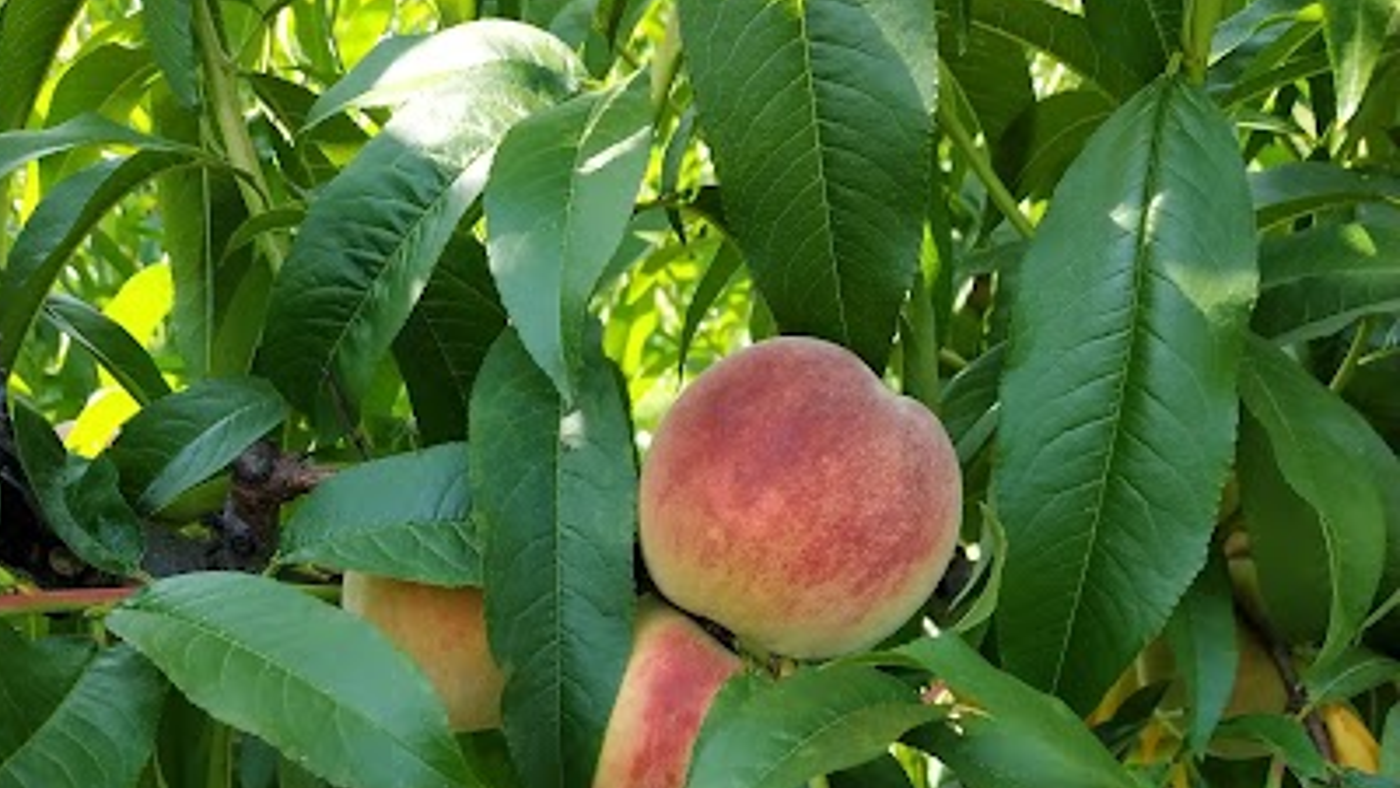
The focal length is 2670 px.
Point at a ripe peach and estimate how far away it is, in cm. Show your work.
Pixel: (799, 499)
Edges: (656, 439), (946, 562)
Span in pixels = sqrt((946 - 656)^2 + (562 - 439)^2) = 315 px
True span: about 6.9 cm
Distance from the camera = focal length * true span / span in pixels = 2670 * 6.9 / 315 = 58.5 cm
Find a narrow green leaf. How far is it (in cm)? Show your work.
Pixel: (1125, 386)
Edges: (1069, 702), (1174, 78)
Span in pixels = sqrt((1174 - 1069)^2 + (702 - 78)^2) = 633 px
True span: about 13.0 cm
Distance from the camera = focal length * true span / span in pixels = 2670 * 13.0 / 633 = 54.8 cm
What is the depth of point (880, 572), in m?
0.58
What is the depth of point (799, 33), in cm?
54.5
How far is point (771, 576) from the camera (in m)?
0.58
